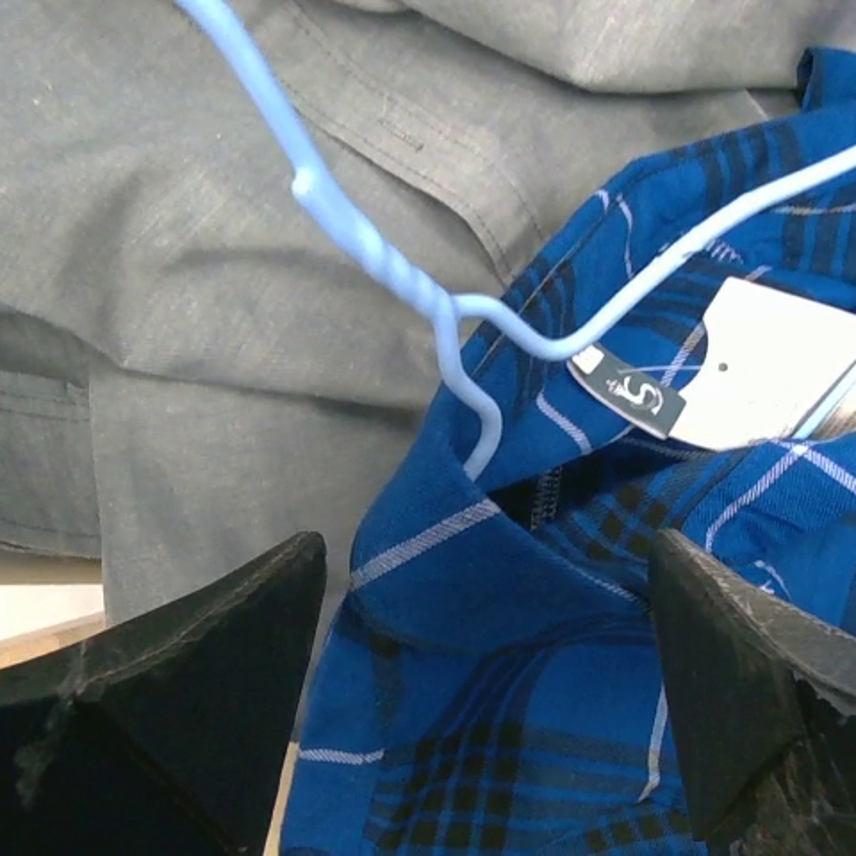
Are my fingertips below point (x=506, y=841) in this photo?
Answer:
No
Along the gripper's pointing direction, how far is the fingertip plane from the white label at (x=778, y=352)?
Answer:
2.9 inches
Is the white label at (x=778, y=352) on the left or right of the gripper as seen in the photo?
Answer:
Right
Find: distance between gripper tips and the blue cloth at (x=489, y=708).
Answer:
2.1 inches
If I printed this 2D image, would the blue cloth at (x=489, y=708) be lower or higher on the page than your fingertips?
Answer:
Lower
